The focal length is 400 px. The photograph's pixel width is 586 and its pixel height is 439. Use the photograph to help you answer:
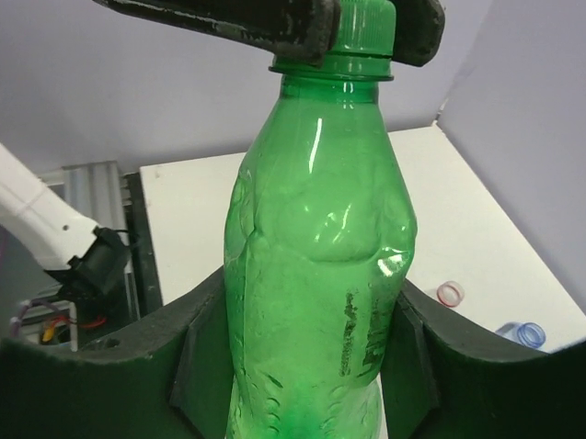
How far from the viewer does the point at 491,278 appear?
71.7 cm

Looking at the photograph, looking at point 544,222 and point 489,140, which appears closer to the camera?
point 544,222

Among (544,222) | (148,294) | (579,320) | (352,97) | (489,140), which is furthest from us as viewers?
(489,140)

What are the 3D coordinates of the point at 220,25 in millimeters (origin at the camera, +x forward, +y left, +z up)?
(94, 17, 45)

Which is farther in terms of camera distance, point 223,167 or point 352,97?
point 223,167

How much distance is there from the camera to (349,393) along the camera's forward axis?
0.383ft

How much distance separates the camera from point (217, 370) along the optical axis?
4.06 inches

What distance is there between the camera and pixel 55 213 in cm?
46.4

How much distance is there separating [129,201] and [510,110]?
0.75m

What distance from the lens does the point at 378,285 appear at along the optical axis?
0.339ft

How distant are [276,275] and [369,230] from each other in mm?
26

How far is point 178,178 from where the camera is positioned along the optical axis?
2.565 feet

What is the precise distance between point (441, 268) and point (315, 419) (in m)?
0.66

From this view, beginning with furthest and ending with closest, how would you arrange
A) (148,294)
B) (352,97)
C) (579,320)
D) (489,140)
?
(489,140) → (579,320) → (148,294) → (352,97)

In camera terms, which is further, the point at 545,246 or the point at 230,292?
the point at 545,246

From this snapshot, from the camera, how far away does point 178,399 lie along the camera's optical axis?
7.4cm

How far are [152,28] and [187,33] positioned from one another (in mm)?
51

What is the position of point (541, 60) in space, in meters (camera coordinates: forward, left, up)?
(0.683, -0.444, 0.286)

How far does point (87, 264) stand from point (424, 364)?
0.50m

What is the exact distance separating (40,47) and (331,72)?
64.3 centimetres

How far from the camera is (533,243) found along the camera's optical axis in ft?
2.55

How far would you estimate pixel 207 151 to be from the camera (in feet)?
2.72

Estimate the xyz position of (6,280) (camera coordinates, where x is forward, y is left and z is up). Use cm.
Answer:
(61.4, 42.6, -9.1)
